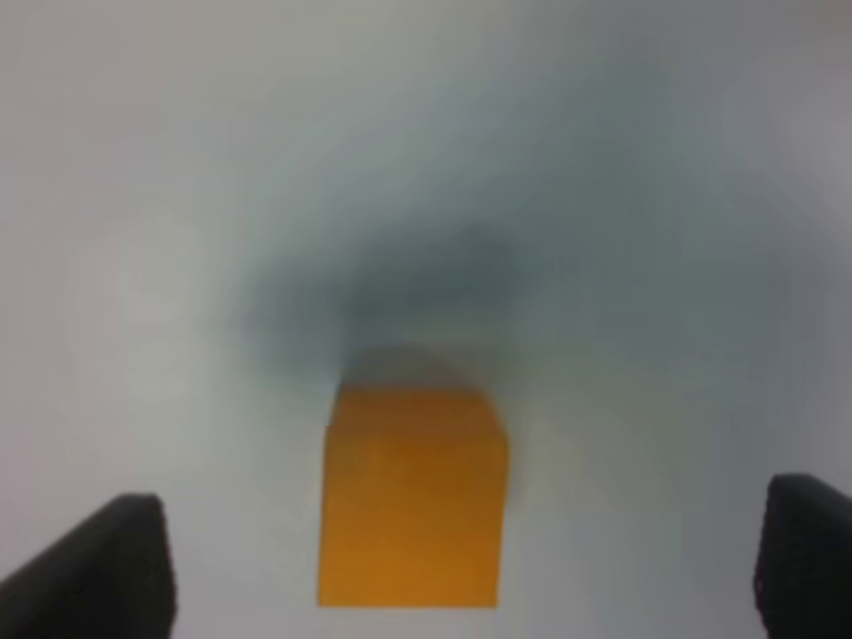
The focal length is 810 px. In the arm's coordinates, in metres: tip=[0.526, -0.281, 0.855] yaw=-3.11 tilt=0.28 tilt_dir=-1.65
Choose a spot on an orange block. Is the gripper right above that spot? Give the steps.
Orange block: at (413, 491)
Where the gripper would land: (425, 436)
Error right in the picture: about -0.002 m
Error up in the picture: about -0.012 m
Picture right, in the arm's axes = (cos(yaw), sin(yaw)) = (cos(-3.11), sin(-3.11)) = (-1.000, -0.032)
Picture up, in the arm's axes = (-sin(yaw), cos(yaw)) = (0.032, -1.000)
Move = error right * picture right + error up * picture up = -0.002 * (-1.000, -0.032) + (-0.012) * (0.032, -1.000) = (0.002, 0.012) m
Goal = tip + move = (0.526, -0.281) + (0.002, 0.012) = (0.528, -0.269) m
Length of the move = sqrt(0.002^2 + 0.012^2) = 0.012 m
Lined up (within 0.02 m)? 0.012 < 0.02, so yes
